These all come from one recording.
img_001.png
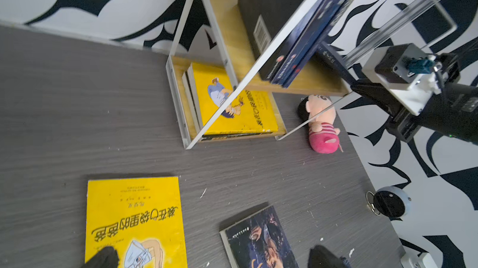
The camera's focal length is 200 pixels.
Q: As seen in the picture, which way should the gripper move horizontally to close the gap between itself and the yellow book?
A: left
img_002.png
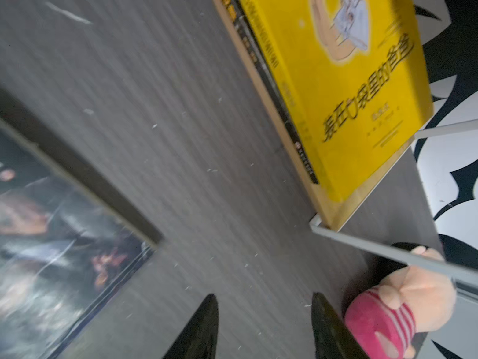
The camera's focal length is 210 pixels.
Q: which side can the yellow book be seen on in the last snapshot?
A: right
